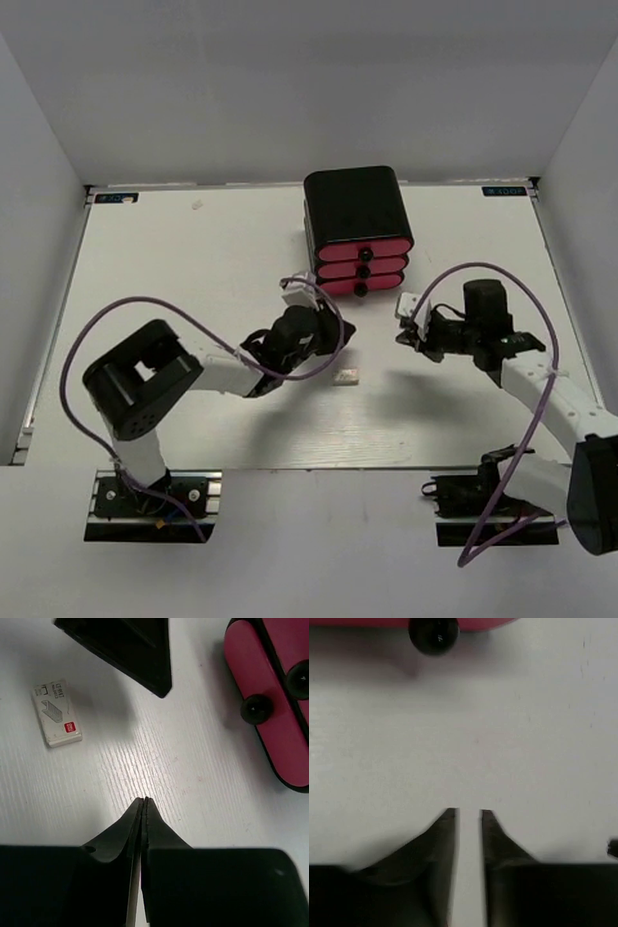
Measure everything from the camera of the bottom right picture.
Find the depth of the drawer knob seen at 432,633. Measure in centimetres. 18.1
Say the depth of the spot at pixel 603,876. Measure in centimetres. 3.2
Camera-to-spot at pixel 325,751 range? Measure in centimetres. 17.3
What distance separates the spot at pixel 439,769 from the camera? Measure in centimetres. 22.1
